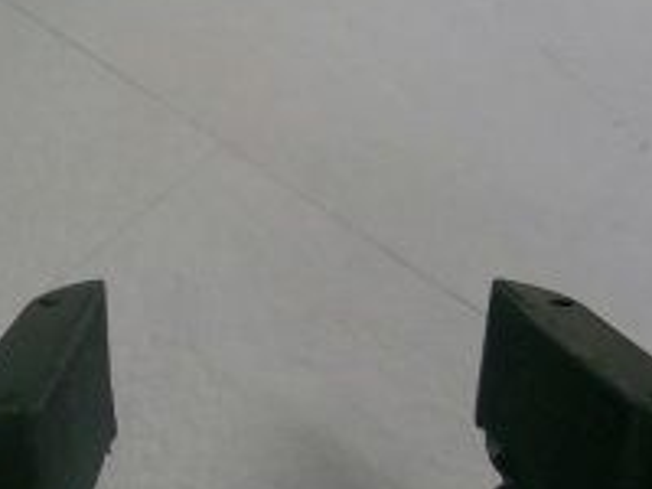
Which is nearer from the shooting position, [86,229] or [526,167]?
[86,229]

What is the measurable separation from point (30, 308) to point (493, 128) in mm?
142

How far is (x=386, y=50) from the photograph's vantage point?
213 mm

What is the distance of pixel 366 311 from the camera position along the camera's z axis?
0.161 metres

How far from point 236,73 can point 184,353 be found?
89 mm

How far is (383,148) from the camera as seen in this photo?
0.625 feet

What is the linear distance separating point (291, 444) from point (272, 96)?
100mm

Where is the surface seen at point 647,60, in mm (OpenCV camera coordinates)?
(90, -52, 217)

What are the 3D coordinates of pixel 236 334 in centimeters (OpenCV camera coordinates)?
(-2.0, 2.0, 15.5)

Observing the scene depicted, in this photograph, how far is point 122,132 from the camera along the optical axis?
0.188 metres

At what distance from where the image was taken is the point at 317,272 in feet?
0.546

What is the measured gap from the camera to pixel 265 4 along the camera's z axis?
0.728ft

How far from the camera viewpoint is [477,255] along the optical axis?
0.172 metres

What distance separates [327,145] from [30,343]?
4.82 inches

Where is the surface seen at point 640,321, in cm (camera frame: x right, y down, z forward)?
(6.9, 1.7, 16.6)

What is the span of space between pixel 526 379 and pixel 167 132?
0.128 metres

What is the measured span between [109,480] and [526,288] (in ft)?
0.287

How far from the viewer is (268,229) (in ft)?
0.566

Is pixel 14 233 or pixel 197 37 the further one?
pixel 197 37

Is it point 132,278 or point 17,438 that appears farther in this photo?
point 132,278

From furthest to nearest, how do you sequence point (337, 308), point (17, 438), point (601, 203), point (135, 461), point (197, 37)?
1. point (197, 37)
2. point (601, 203)
3. point (337, 308)
4. point (135, 461)
5. point (17, 438)

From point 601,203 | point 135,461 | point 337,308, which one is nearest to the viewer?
point 135,461

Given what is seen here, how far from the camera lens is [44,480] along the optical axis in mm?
66
